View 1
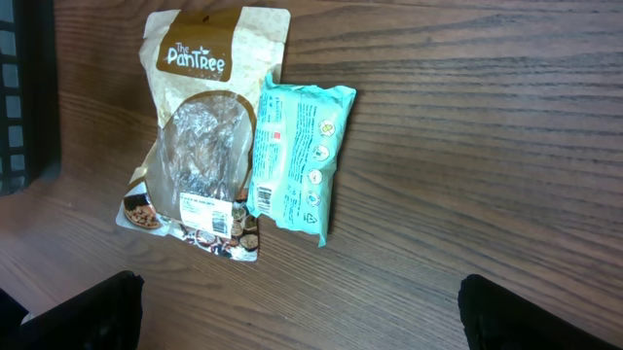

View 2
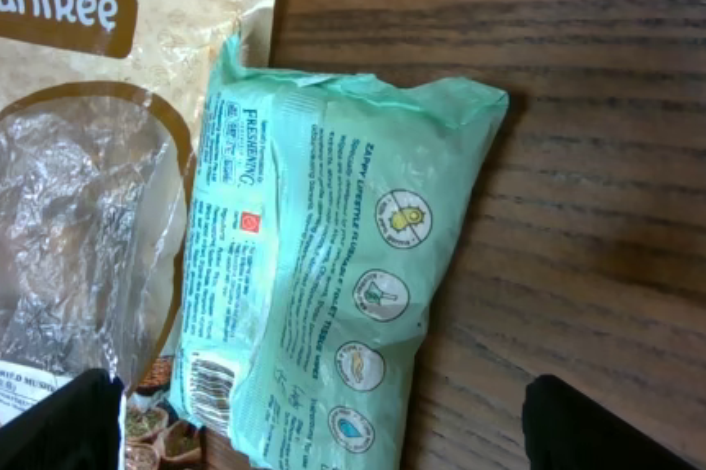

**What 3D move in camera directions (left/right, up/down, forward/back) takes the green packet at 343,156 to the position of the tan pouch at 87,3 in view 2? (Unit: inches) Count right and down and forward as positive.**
[-3.1, -2.0, 1.7]

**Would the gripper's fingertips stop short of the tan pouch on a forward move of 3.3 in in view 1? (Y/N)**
Y

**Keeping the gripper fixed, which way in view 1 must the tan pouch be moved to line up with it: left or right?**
right

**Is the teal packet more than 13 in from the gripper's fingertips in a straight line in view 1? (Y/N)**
N

